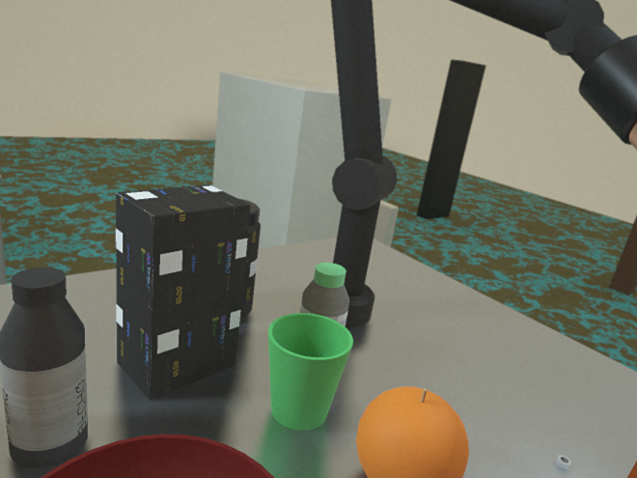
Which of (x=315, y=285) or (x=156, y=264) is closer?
(x=156, y=264)

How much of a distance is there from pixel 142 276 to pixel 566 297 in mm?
2418

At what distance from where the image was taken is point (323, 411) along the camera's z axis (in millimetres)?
391

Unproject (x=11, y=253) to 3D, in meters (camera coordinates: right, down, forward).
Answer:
(-1.273, 0.060, 1.967)

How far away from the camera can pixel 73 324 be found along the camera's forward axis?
0.311 metres

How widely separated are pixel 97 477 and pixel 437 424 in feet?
0.701

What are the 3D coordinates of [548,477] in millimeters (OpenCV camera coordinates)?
(182, 189, 382)

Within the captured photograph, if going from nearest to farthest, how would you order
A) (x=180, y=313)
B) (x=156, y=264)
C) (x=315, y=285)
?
(x=156, y=264) < (x=180, y=313) < (x=315, y=285)

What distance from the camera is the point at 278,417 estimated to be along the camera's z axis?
0.394 m

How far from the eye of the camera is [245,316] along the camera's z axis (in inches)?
21.57

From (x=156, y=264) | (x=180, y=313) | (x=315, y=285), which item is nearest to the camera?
(x=156, y=264)

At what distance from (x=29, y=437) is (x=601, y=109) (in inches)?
21.74

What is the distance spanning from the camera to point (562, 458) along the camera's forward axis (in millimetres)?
399

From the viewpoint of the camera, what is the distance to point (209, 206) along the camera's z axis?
1.253 feet

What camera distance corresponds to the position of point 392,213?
1.944 meters

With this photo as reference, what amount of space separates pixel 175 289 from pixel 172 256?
0.029 metres

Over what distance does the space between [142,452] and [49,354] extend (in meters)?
0.084

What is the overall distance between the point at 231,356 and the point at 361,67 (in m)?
0.312

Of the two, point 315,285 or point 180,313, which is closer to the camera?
point 180,313

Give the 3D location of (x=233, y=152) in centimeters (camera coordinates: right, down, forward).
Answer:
(-31.5, -32.0, 175.9)

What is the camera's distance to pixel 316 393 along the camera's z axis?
0.373 meters

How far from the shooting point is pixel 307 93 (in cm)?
140.2
